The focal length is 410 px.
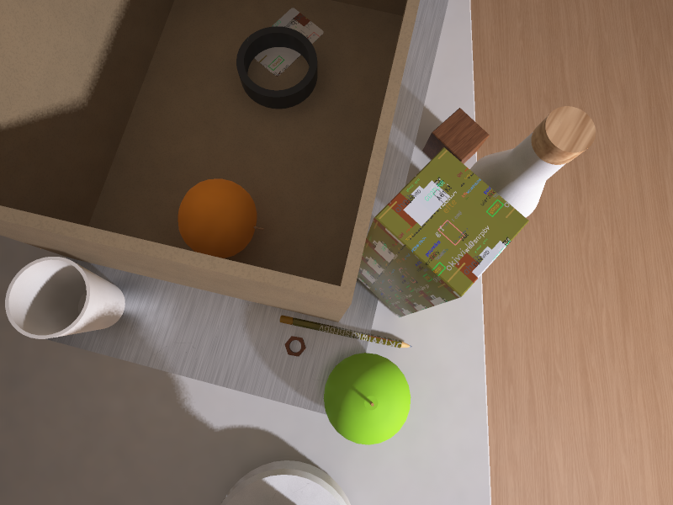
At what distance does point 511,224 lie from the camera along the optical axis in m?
0.251

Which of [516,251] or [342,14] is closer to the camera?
[342,14]

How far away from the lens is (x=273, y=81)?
497 millimetres

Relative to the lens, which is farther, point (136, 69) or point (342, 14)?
point (342, 14)

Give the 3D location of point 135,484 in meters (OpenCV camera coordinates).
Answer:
(-0.198, 0.227, 0.404)

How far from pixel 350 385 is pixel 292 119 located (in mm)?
308

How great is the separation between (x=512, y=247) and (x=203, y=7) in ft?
3.822

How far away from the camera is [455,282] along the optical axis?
0.243 m

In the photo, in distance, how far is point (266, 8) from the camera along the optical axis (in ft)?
1.701

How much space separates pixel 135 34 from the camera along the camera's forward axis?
457 mm

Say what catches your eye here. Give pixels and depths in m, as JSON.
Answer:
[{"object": "nut", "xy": [290, 351], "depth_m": 0.423}, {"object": "pencil", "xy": [343, 332], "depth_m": 0.431}, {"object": "cup", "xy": [60, 300], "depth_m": 0.409}]

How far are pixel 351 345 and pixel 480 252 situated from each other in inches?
8.85

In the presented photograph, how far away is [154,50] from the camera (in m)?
0.500

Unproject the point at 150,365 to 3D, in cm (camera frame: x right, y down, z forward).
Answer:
(-19.3, 11.7, 42.6)

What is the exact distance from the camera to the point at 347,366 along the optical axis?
14.79 inches

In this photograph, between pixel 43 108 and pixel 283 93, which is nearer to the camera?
pixel 43 108

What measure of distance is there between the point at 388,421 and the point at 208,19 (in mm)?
506

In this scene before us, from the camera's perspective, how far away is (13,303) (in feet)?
1.165
